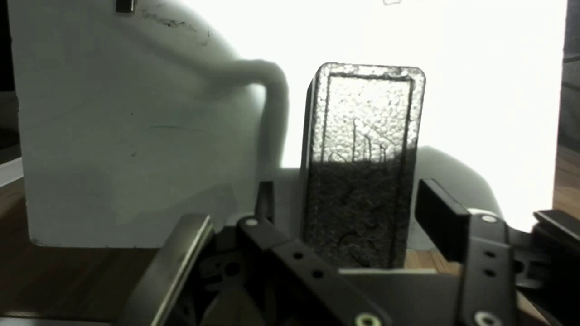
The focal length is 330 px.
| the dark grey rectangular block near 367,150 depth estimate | 16.1 centimeters |
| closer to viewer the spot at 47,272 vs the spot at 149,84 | The spot at 149,84 |
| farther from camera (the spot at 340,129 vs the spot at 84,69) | The spot at 84,69 |
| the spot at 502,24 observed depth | 17.0 centimeters |
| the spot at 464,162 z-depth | 18.5 centimeters |
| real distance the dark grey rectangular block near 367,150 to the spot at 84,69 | 16.4 centimeters |
